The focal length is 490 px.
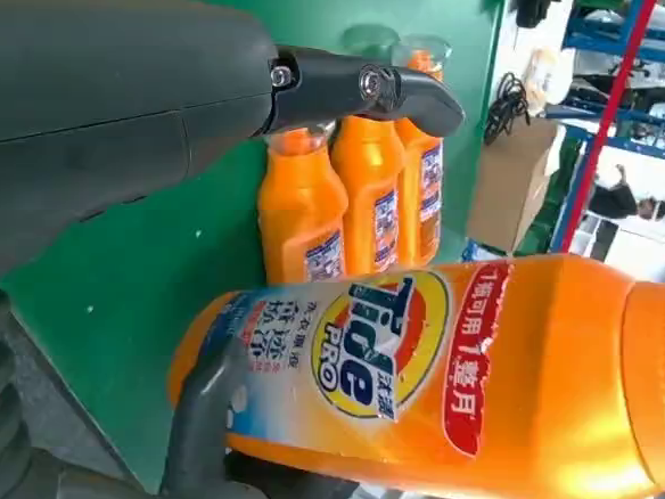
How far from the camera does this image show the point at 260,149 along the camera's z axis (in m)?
0.38

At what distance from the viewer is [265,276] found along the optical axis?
448 mm

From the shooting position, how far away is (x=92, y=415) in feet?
1.10

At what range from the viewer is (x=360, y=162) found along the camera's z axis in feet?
1.40

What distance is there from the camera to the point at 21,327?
27.1 centimetres

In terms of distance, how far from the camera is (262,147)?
380 mm
